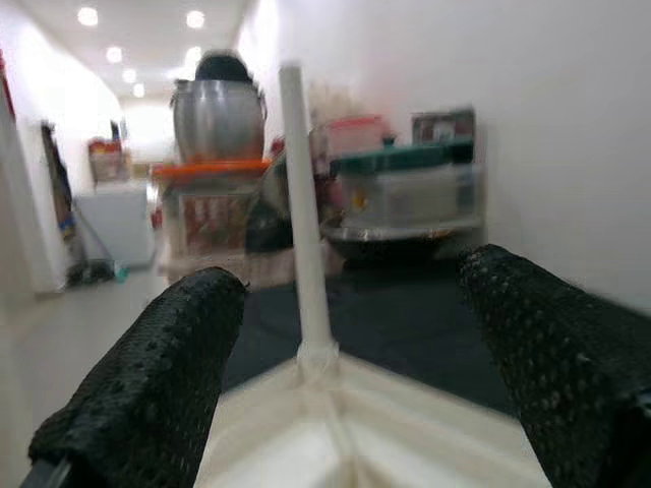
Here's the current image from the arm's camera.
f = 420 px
Question: Compute the depth of the spot at 597,323 in camera coordinates. Measure in millimeters. Just the number.
Answer: 68

Question: For the spot at 173,385 and the spot at 167,232, whose distance to the camera is larger?
Answer: spot at 167,232

Question: Please determine whether the spot at 209,231 is closer to the camera than the spot at 575,374. (yes/no)
Answer: no

Question: In the actual world, the spot at 209,231 is how far from the spot at 504,333 (millimeters)? Just the number.
Answer: 1186

Question: For this image, determine the depth of the spot at 504,333. Measure in millimeters. Just the number.
Answer: 82

Question: How far does the camera sit from the spot at 526,342 (millimeters)? Just the number.
Answer: 74

Question: I'd like to know the distance between the spot at 173,385 and the spot at 526,342. Measure in millimeters. Just the number.
Answer: 61

Question: how far is it the spot at 167,232 to the spot at 575,374
Measure in millimeters. Just the number.
Answer: 1233

